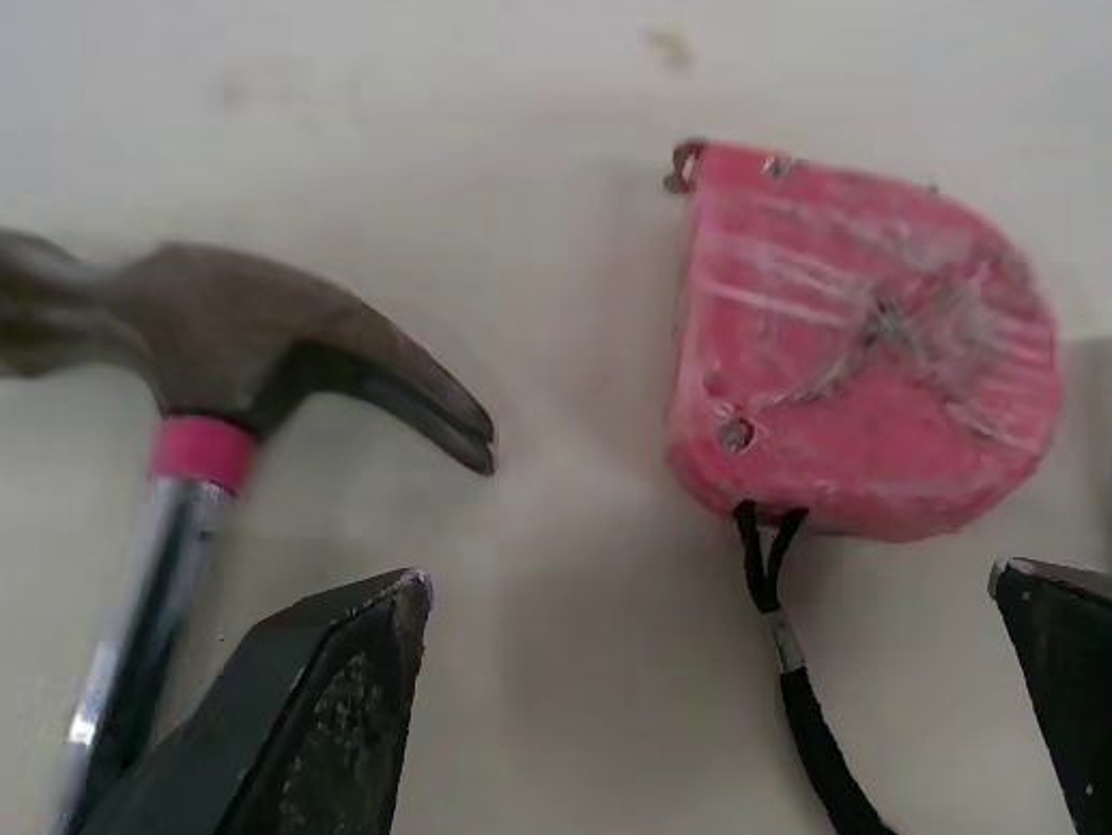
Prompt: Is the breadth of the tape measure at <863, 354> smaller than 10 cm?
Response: yes

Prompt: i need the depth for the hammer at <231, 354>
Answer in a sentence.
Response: Along the camera's viewing axis, the hammer at <231, 354> is 10.6 cm out.

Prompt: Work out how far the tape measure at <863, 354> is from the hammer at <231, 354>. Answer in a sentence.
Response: The 3D distance between the tape measure at <863, 354> and the hammer at <231, 354> comes to 8.5 cm.

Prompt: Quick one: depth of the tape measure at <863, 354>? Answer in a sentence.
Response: From the lens, the tape measure at <863, 354> is about 12.1 cm away.

